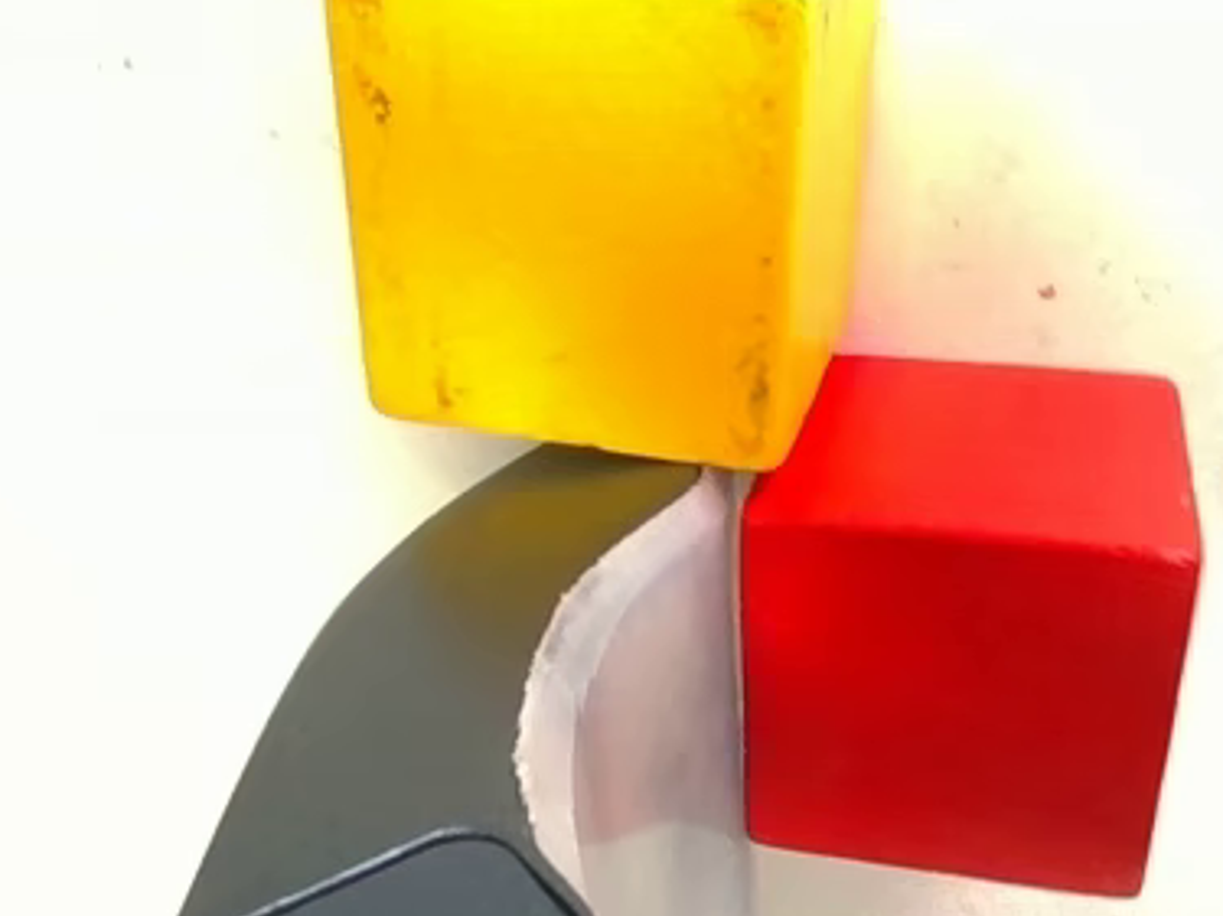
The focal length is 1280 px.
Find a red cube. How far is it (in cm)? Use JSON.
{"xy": [973, 542], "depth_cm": 10.7}
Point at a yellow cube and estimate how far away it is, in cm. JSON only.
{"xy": [604, 128], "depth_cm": 10.2}
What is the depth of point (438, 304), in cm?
11.3
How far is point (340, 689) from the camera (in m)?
0.088
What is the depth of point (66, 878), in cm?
23.3
